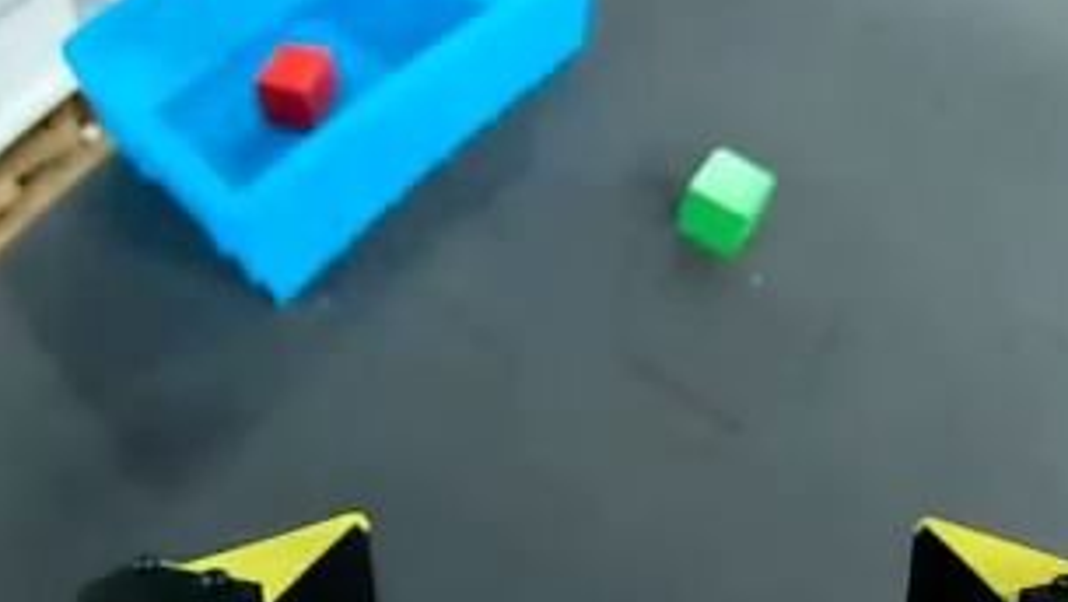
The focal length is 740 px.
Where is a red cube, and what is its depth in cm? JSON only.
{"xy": [302, 75], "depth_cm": 32.0}
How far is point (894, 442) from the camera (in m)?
0.29
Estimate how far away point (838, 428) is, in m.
0.29
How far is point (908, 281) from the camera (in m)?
0.35
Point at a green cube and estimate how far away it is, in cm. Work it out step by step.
Position in the image: (723, 208)
Edge pixels: (702, 247), (745, 162)
Size in the image = √((745 − 702)² + (247 − 162)²) = 95 px
Real size ≈ 4.3 cm
Distance from the camera = focal length × real size ÷ size in the image = 740 × 4.3 ÷ 95 = 33.5 cm
